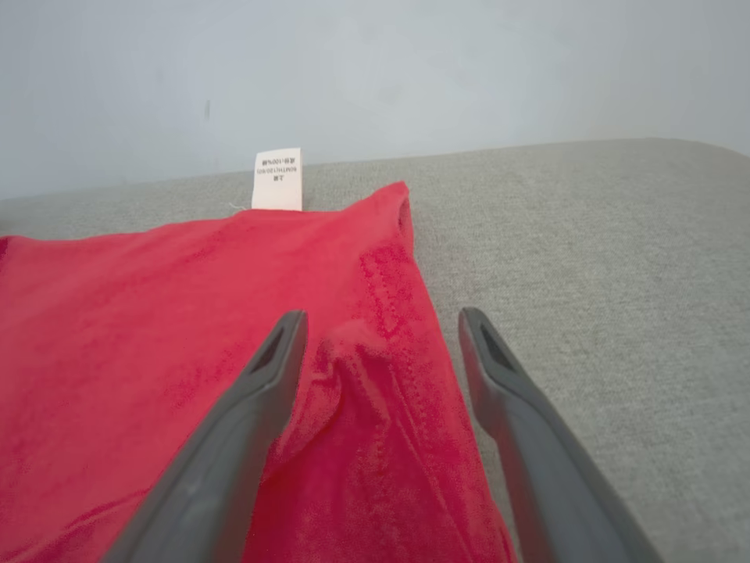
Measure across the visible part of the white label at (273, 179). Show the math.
Actual size ≈ 2.4 cm
Edges: (254, 179), (301, 179)
Apparent size = 301 - 254 = 47 px
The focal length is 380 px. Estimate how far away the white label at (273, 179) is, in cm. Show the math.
Distance from the camera = focal length * actual size / apparent size = 380 * 2.4 / 47 = 19.4 cm
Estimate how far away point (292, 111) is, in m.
0.418
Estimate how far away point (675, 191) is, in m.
0.223
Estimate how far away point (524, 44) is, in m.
0.358
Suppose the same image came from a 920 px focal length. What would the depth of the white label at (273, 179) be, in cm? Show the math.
Distance from the camera = focal length * actual size / apparent size = 920 * 2.4 / 47 = 47.0 cm
